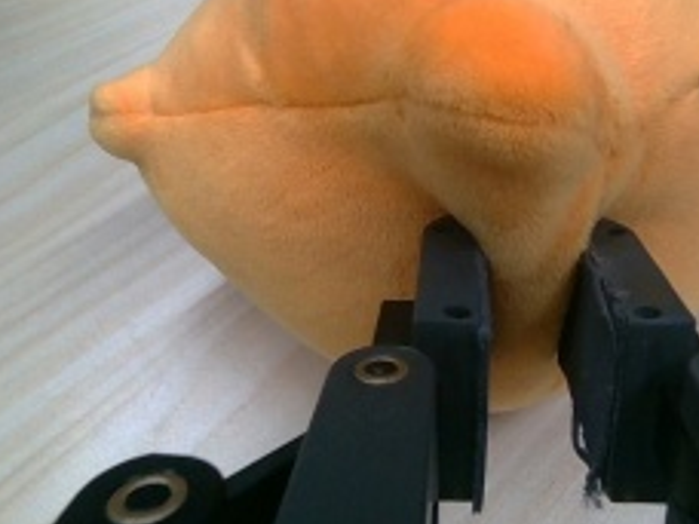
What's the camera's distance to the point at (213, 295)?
183 millimetres.
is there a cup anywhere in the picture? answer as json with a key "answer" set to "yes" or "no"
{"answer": "no"}
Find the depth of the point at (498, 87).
74 millimetres.
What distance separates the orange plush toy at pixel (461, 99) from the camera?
76 millimetres.
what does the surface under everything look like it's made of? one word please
wood
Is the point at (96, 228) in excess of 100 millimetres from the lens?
Yep.
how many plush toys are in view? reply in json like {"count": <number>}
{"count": 1}
